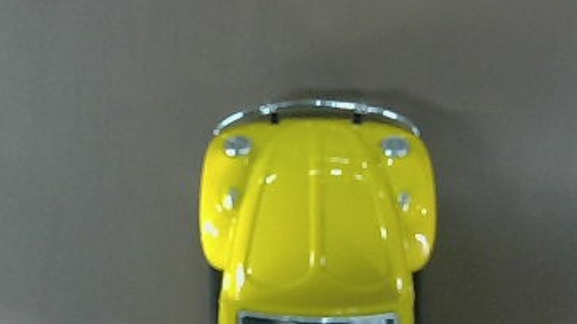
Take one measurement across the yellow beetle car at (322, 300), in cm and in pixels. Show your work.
Real size ~ 3.7 cm
Edges: (218, 300), (414, 300)
Size in pixels = 414 - 218 = 196 px
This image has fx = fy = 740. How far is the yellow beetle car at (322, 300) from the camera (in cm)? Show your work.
Distance = focal length * real size / size in pixels = 740 * 3.7 / 196 = 14.0 cm
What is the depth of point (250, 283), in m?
0.141
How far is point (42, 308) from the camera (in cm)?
17.8
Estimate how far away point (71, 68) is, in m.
0.171
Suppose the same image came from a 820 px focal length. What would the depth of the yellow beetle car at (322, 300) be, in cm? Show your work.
Distance = focal length * real size / size in pixels = 820 * 3.7 / 196 = 15.5 cm
